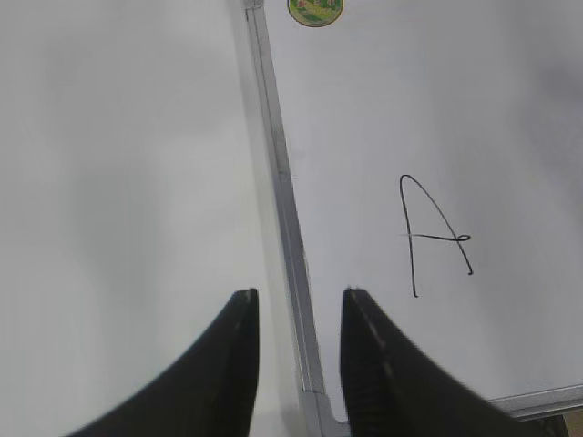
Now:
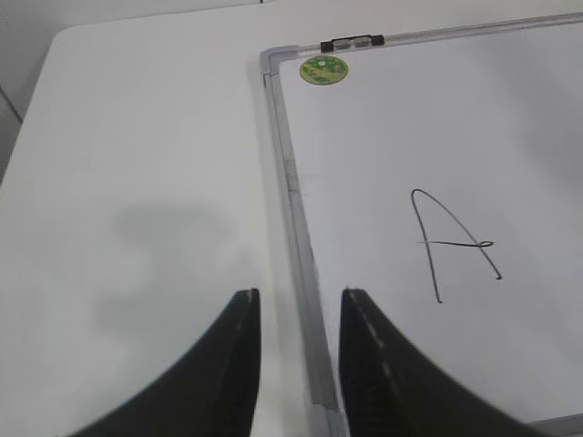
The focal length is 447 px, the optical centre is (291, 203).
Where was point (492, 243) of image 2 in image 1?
[469, 237]
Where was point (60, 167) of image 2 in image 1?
[30, 136]
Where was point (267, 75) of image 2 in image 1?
[250, 10]
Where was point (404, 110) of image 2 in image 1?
[401, 68]
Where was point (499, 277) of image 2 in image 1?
[471, 272]
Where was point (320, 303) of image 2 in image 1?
[309, 299]
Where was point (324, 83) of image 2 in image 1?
[315, 24]
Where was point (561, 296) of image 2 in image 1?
[521, 291]
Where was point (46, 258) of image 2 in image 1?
[39, 249]
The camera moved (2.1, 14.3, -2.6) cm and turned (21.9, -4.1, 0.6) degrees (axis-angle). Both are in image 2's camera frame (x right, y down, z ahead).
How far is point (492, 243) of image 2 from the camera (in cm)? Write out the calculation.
Same point in image 1: (469, 237)
Lens distortion: small
Corrected for the turn = (469, 237) rotated by (-21.9, 4.1, -0.6) degrees = (532, 426)
Disparity in y = 426 − 243 = 183 px
Pixels from centre = 426 − 203 = 223 px
Depth = (focal length × move down − pixels from centre × move ahead) / disparity = (447 × 14.3 − 223 × (-2.6)) / 183 = (6392.1 − (-579.8)) / 183 = 6971.9 / 183 = 38.1 cm
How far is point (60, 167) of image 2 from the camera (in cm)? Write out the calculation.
Same point in image 1: (30, 136)
Lens distortion: small
Corrected for the turn = (30, 136) rotated by (-21.9, 4.1, -0.6) degrees = (68, 311)
Disparity in y = 311 − 167 = 144 px
Pixels from centre = 311 − 203 = 108 px
Depth = (focal length × move down − pixels from centre × move ahead) / disparity = (447 × 14.3 − 108 × (-2.6)) / 144 = (6392.1 − (-280.8)) / 144 = 6672.9 / 144 = 46.3 cm
